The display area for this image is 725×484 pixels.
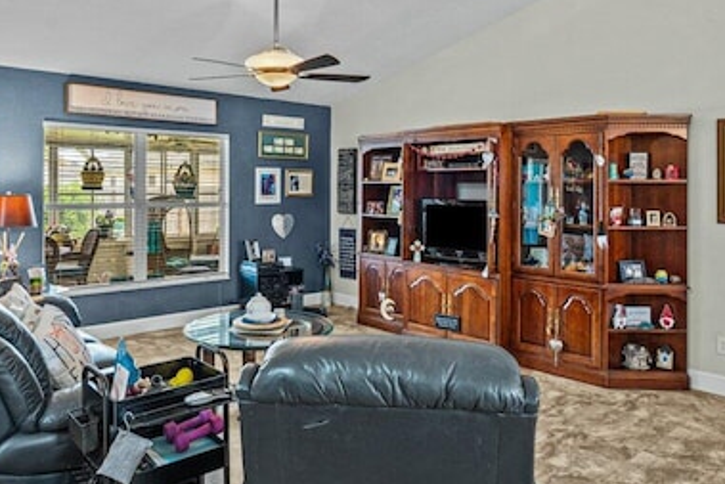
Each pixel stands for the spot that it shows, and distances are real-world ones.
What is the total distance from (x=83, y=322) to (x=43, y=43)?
8.12ft

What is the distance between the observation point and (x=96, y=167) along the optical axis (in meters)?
5.70

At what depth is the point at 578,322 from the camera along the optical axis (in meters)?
4.79

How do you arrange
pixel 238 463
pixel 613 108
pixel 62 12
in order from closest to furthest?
pixel 238 463 → pixel 62 12 → pixel 613 108

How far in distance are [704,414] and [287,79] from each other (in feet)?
11.2

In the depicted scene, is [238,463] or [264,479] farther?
[238,463]

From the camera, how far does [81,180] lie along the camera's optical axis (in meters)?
5.63

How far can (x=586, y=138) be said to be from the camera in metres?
4.64

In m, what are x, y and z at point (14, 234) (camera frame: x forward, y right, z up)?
(5.11, -2.90, 0.07)

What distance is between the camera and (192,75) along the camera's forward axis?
18.4 feet

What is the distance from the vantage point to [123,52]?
4917 millimetres

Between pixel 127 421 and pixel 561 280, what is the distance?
362 cm

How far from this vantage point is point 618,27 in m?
4.78

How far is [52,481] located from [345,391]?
1418 mm

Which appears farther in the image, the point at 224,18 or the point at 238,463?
the point at 224,18

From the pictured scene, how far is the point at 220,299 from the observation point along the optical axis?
21.4ft

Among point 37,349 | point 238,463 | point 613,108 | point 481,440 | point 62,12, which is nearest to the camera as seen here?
point 481,440

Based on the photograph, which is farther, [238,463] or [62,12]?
[62,12]

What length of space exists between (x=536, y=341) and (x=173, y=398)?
3520 millimetres

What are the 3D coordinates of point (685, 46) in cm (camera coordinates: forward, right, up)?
(445, 236, 143)

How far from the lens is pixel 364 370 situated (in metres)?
1.61

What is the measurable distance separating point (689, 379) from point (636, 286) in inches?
30.2

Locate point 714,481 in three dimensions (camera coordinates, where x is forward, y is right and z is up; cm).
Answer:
(322, 174, -117)
